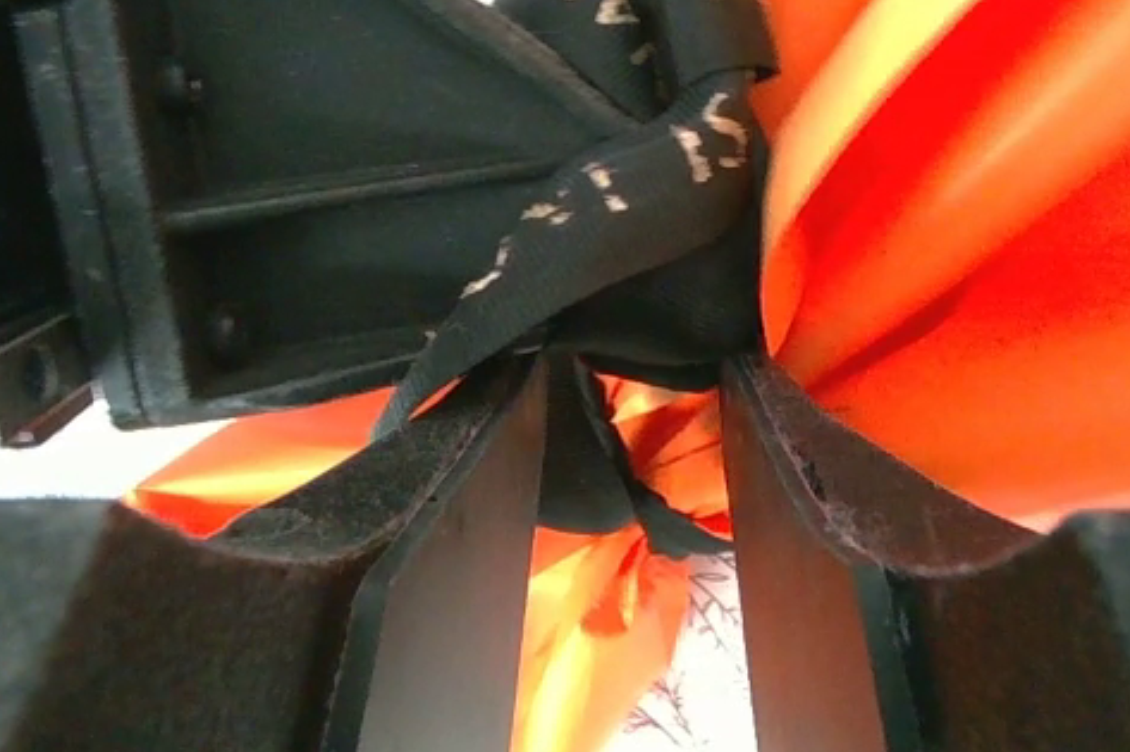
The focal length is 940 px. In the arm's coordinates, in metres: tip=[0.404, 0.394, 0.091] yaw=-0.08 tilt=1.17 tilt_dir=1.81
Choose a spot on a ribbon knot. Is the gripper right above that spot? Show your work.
Ribbon knot: at (639, 194)
Going straight down, the gripper lands at: (631, 358)
Error right in the image ≈ 0.020 m
Error up in the image ≈ 0.019 m
Image right, in the arm's axes = (cos(yaw), sin(yaw)) = (cos(-0.08), sin(-0.08)) = (0.997, -0.080)
Image up, in the arm's axes = (-sin(yaw), cos(yaw)) = (0.080, 0.997)
Move = error right × image right + error up × image up = 0.020 × (0.997, -0.080) + 0.019 × (0.080, 0.997) = (0.021, 0.017) m
Goal = tip + move = (0.404, 0.394) + (0.021, 0.017) = (0.425, 0.411) m
Distance to move = √(0.021² + 0.017²) = 0.027 m
Lined up (within 0.02 m)? 0.027 ≥ 0.02, so no
